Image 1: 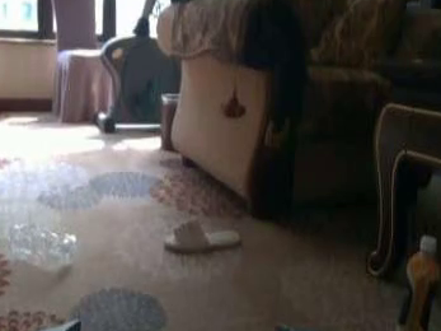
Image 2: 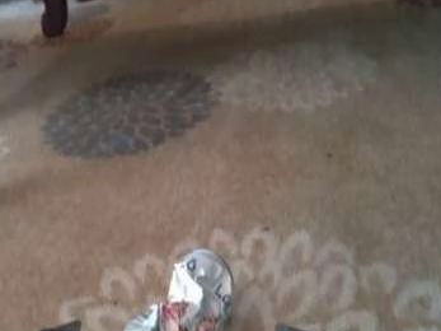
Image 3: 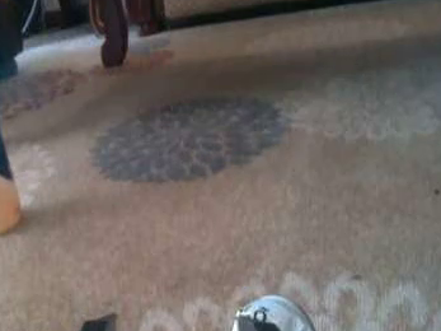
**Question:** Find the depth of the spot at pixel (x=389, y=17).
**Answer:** 1.34 m

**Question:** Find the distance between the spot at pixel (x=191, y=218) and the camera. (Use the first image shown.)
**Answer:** 1.66 m

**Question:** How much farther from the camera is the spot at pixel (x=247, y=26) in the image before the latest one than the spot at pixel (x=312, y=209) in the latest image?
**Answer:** 0.68 m

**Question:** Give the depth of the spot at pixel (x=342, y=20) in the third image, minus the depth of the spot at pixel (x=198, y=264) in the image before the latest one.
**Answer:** 1.02 m

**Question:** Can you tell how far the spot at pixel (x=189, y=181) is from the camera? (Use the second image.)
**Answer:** 0.60 m

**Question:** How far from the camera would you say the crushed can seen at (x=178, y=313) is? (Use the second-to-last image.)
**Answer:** 0.35 m

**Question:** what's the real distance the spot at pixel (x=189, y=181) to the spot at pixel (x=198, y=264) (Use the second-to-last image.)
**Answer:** 0.22 m

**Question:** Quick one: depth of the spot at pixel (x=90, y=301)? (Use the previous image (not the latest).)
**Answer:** 0.43 m

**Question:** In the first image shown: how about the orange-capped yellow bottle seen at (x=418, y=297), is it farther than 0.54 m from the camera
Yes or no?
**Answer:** yes

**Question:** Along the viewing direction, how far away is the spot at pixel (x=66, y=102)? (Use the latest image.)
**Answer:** 1.09 m

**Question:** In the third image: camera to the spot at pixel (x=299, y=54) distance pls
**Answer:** 1.13 m

